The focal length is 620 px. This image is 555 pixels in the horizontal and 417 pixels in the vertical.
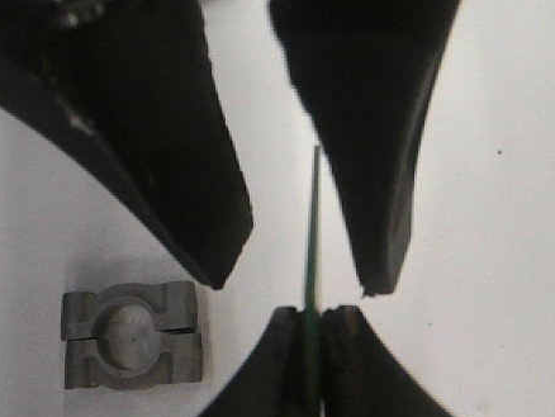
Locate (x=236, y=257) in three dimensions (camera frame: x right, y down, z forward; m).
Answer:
(-0.009, 0.011, 0.145)

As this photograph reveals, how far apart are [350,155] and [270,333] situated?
0.128 feet

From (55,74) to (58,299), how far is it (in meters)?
0.19

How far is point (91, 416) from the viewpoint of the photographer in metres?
0.25

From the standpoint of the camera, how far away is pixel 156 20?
117 millimetres

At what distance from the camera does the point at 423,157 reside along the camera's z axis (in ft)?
0.84

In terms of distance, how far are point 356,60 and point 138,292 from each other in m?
0.19

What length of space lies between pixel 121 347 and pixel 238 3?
160mm

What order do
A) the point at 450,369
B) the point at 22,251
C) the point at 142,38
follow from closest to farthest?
the point at 142,38, the point at 450,369, the point at 22,251

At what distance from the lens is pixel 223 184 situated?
139 mm

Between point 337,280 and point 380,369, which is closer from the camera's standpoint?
point 380,369

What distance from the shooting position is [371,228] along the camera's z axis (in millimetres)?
108

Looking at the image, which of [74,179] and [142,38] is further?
[74,179]

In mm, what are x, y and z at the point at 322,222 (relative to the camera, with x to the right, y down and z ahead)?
(19, 6, 257)

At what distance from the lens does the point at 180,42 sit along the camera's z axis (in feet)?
0.41

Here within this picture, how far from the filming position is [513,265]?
0.24 m

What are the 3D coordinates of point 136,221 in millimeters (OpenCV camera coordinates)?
(-60, 5, 268)

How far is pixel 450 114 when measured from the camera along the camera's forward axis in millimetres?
260

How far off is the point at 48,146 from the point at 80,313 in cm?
7.9

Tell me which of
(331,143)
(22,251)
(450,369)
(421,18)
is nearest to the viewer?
(421,18)

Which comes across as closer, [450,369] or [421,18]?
[421,18]

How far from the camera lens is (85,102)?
101 mm

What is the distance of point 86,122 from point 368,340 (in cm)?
6.1
